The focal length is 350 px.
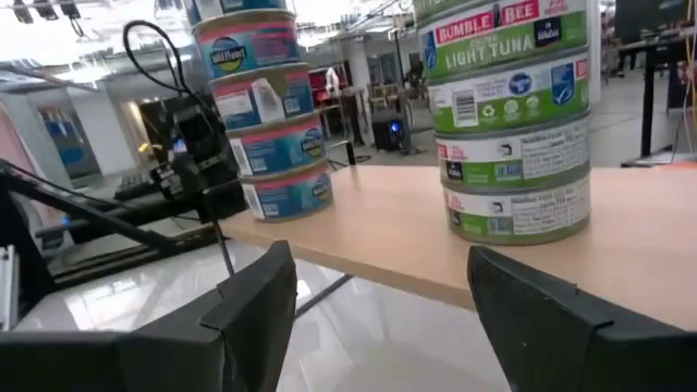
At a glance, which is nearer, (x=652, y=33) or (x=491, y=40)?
(x=491, y=40)

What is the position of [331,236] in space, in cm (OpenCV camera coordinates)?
(-1.4, 2.9, 26.8)

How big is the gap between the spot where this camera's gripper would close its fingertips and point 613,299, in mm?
107

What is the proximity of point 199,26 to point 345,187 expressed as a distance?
197mm

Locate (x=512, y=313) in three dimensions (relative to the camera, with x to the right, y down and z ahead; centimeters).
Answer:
(3.8, 2.7, 8.2)

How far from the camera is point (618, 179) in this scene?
0.840ft

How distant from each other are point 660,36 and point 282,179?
144.59 inches

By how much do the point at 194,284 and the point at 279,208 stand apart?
0.388 metres

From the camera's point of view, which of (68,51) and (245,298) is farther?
(68,51)

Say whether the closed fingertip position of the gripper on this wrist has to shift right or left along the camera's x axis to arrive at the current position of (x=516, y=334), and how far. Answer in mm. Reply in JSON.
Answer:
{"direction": "right", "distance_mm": 28}

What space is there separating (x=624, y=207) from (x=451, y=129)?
122mm

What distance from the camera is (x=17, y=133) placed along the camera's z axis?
261.9 cm

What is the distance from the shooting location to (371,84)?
5196mm

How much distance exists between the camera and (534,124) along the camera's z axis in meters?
0.169

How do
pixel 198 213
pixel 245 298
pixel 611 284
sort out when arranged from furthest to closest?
pixel 198 213 > pixel 611 284 > pixel 245 298

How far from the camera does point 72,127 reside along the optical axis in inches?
158.98

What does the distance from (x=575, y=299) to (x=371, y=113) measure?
5097mm

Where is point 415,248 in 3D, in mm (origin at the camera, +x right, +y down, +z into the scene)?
(41, 32, 223)

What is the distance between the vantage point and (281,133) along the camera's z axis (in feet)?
0.947

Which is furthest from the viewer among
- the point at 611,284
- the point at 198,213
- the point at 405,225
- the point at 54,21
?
the point at 54,21

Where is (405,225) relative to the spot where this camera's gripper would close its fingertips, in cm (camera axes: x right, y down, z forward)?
(3.0, 0.2, 14.7)

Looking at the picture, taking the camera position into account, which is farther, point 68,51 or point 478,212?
point 68,51

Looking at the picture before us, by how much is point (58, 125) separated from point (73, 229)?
3.917m

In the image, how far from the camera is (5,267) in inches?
23.67

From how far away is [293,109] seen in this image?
0.945 feet

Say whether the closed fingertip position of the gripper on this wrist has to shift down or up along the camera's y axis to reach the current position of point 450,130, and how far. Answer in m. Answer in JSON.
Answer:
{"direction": "up", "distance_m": 0.056}

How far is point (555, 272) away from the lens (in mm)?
168
